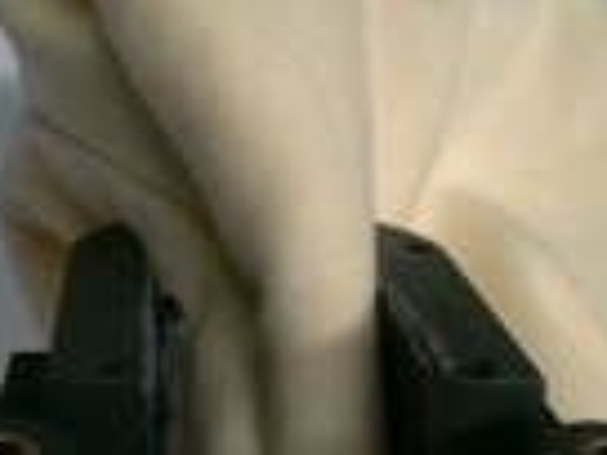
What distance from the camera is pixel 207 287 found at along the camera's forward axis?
94 millimetres

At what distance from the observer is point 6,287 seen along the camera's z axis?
0.202 metres

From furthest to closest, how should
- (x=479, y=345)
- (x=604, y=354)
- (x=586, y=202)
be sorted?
1. (x=586, y=202)
2. (x=604, y=354)
3. (x=479, y=345)

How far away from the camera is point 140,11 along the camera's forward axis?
0.091 meters

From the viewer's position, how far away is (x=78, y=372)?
0.250 ft

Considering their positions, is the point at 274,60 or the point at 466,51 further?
the point at 466,51

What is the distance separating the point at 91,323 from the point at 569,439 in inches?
1.56

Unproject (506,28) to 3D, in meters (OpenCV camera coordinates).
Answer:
(0.031, -0.031, 0.160)

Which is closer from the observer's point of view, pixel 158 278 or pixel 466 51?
pixel 158 278

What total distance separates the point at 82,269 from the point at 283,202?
0.83 inches

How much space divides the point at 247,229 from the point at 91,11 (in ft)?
0.091

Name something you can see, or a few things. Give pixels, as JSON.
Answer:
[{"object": "cloth", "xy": [377, 153]}]

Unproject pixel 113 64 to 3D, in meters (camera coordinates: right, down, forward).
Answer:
(-0.019, -0.016, 0.095)

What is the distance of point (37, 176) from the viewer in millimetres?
113

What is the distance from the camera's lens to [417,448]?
8.1 centimetres

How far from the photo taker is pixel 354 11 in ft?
0.344

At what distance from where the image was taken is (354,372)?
0.088m
